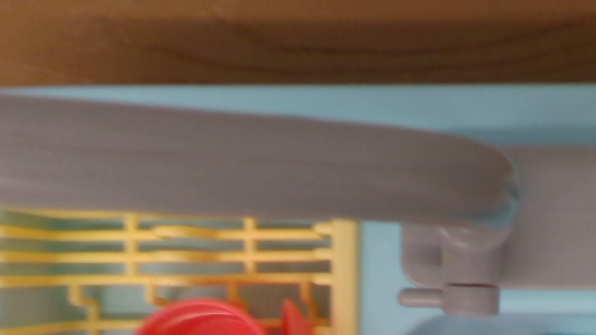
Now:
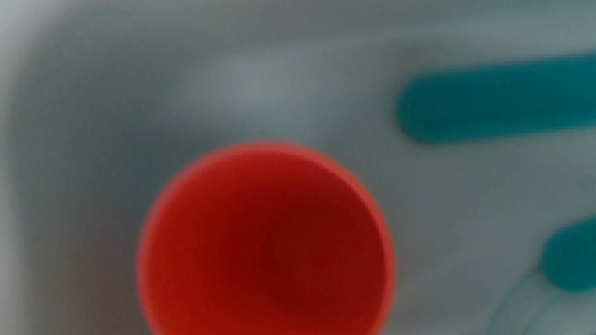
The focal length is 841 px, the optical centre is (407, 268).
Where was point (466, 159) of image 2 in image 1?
out of view
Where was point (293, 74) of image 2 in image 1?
[483, 327]
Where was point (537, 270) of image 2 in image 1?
out of view
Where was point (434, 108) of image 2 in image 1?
out of view
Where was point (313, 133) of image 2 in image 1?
out of view
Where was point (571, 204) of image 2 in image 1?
out of view
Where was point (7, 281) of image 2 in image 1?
out of view
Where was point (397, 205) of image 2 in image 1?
out of view
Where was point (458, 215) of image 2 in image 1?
out of view
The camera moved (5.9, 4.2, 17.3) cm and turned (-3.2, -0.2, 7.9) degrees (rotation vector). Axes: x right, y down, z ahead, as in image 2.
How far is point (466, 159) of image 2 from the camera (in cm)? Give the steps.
Same point in image 1: out of view, so can't triangulate
Estimated depth ~ 18.5 cm
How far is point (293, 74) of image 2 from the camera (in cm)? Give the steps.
Same point in image 1: (483, 327)
Lens distortion: small
With the camera's turn undone = (483, 327) rotated by (3.2, 0.2, -7.9) degrees = (490, 269)
Parallax in x = 490 - 293 = 197 px
Pixels from centre = 490 - 407 = 83 px
Depth = (focal length * move right - pixels from centre * move ahead) / parallax = (841 * 5.9 - 83 * 17.3) / 197 = (4961.9 - 1435.9) / 197 = 3526 / 197 = 17.9 cm
